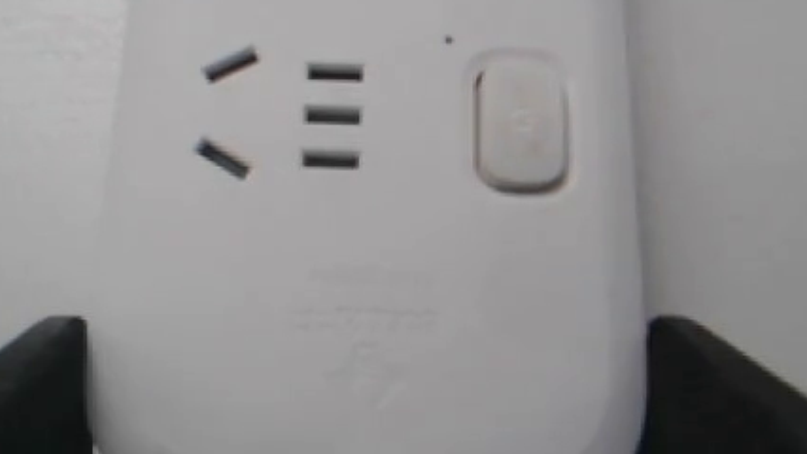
<question>Quick check: is the switch at (x=518, y=122) too wide for fingers that open to 3 centimetres?
Options: Yes | No</question>
<answer>No</answer>
<question>Toward the power strip at (x=365, y=235): must the switch at (x=518, y=122) shift left or right in the frame?
Options: left | right</question>
<answer>left</answer>
<question>Using the power strip at (x=365, y=235) as the origin, is the switch at (x=518, y=122) up or down along the image's vertical axis?
Options: up | down</question>
<answer>up</answer>
